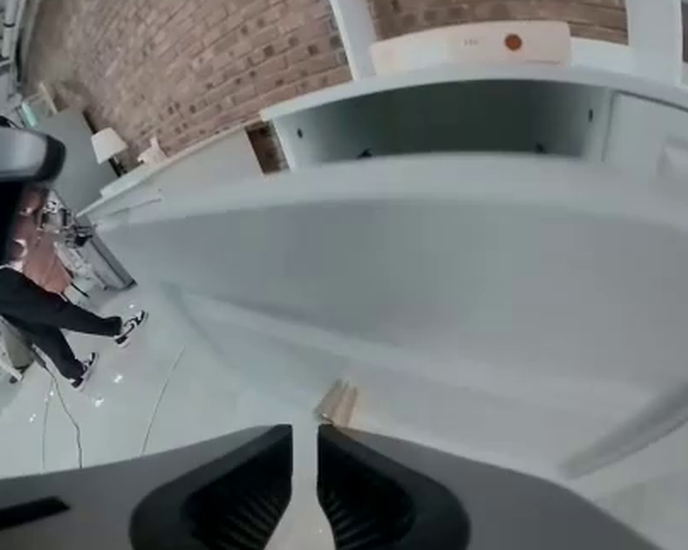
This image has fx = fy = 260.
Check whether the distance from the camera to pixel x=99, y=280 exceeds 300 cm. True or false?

false

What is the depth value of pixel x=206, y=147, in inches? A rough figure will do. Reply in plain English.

Pixel x=206, y=147 sits 31 in from the camera.

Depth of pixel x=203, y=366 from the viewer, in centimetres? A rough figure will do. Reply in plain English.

From the lens, pixel x=203, y=366 is about 93 cm away.

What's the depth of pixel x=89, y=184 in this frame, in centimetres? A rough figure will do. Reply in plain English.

Pixel x=89, y=184 has a depth from the camera of 133 cm.

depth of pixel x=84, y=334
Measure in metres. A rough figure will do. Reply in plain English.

The z-distance from the camera to pixel x=84, y=334 is 1.33 m.

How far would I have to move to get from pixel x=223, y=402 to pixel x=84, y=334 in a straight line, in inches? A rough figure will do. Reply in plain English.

The distance from pixel x=223, y=402 to pixel x=84, y=334 is 64 in.

